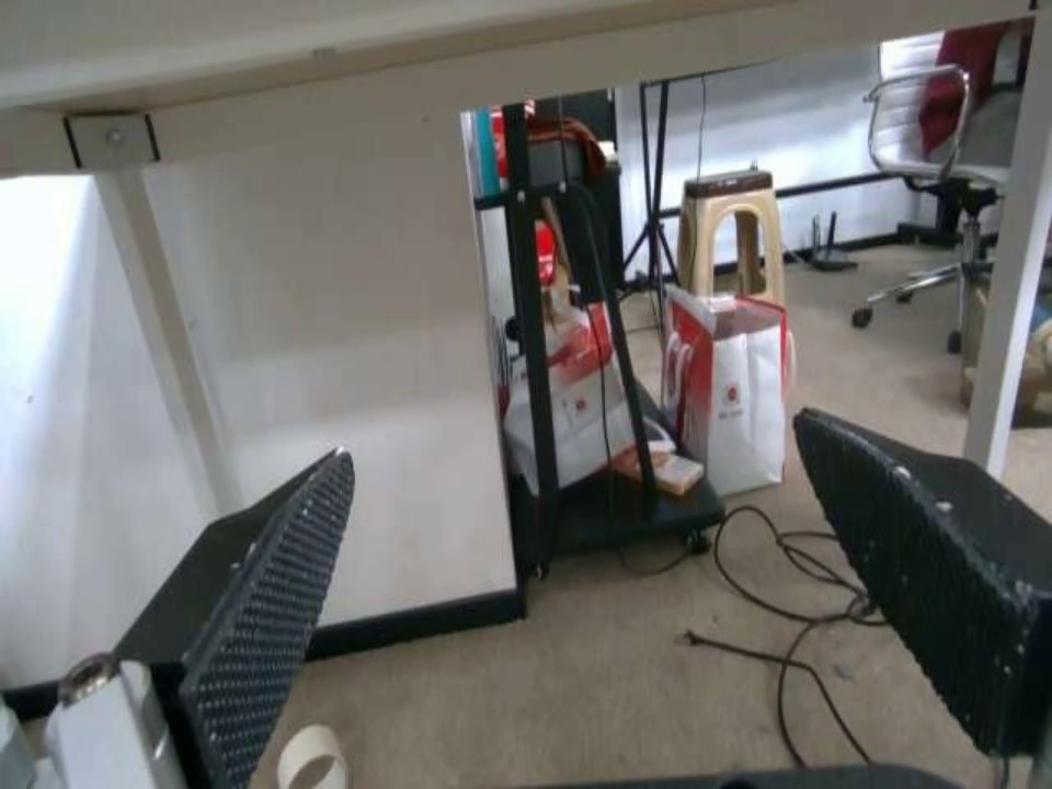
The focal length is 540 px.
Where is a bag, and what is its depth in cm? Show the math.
Pixel: (729, 346)
Edge pixels: (662, 389), (783, 394)
Span in the image = sqrt((783 - 662)^2 + (394 - 389)^2) = 121 px
Real span: about 27.5 cm
Distance from the camera = focal length * real span / span in the image = 540 * 27.5 / 121 = 122.7 cm
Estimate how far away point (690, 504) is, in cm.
106.4
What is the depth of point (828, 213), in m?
2.951
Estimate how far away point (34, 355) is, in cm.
80.8
